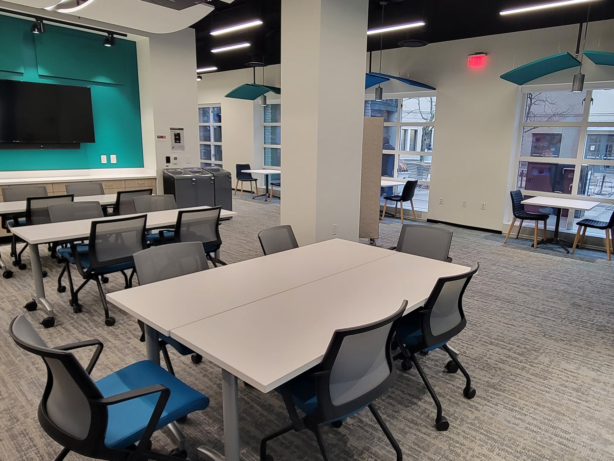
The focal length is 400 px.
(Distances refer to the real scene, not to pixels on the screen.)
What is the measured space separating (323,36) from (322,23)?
5.0 inches

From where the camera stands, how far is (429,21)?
6686 millimetres

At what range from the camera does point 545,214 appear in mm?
6677

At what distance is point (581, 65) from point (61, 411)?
7.92m

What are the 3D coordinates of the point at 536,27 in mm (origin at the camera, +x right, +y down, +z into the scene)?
(3803, -3360, 6757)

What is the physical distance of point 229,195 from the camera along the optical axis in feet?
25.9

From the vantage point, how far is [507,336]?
3654 mm

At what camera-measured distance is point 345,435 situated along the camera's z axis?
2.36 meters

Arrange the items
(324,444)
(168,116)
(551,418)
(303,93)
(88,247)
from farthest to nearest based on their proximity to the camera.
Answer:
(168,116), (303,93), (88,247), (551,418), (324,444)

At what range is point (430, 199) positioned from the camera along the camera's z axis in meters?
8.56

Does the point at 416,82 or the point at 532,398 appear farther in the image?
the point at 416,82

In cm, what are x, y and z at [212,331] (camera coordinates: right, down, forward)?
(-46, 49, 194)

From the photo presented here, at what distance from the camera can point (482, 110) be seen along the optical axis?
7.59 meters

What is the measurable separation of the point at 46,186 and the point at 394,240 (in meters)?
5.65

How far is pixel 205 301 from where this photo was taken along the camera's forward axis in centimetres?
229

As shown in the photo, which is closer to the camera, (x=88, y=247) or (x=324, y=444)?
(x=324, y=444)

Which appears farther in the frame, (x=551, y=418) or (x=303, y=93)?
(x=303, y=93)

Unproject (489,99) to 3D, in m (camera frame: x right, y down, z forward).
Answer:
(3.35, -2.40, 7.46)

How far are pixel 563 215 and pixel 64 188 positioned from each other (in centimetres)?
857

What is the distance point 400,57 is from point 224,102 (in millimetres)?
5704

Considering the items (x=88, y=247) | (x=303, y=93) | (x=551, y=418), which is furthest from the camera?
(x=303, y=93)

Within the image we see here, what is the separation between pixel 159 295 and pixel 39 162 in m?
5.75

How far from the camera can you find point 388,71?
28.4 ft
